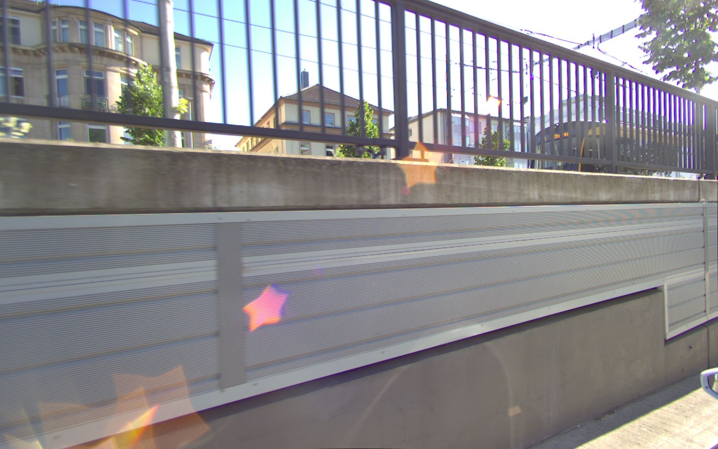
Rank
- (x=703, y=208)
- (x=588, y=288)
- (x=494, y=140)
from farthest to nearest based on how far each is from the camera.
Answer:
(x=703, y=208), (x=588, y=288), (x=494, y=140)

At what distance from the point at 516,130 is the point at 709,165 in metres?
3.94

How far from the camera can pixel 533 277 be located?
8.47ft

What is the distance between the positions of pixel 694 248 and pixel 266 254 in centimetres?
463

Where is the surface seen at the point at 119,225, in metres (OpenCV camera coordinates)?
(-0.82, 0.00, 1.25)

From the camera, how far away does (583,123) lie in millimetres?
3285

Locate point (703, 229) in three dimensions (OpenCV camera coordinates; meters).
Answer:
(3.88, 0.02, 4.17)

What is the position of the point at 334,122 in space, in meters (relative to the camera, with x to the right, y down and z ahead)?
(-0.15, -0.55, 2.02)

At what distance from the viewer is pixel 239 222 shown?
4.93ft

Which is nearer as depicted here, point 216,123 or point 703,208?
point 216,123

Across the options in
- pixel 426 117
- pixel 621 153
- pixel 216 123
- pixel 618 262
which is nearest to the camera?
pixel 216 123

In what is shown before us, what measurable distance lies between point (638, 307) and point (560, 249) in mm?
1343

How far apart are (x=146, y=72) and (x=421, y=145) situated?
147 centimetres

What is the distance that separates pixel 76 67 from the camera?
1464 mm

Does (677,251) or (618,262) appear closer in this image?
(618,262)

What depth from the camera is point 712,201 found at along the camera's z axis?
4566 mm

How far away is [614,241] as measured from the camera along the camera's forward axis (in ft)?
10.3

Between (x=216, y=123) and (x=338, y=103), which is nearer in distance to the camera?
(x=216, y=123)

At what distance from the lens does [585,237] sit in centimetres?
291

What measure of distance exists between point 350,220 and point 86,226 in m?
1.08

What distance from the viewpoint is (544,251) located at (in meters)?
2.65

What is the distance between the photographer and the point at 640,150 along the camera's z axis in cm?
388

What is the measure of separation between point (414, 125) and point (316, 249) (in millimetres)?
1067
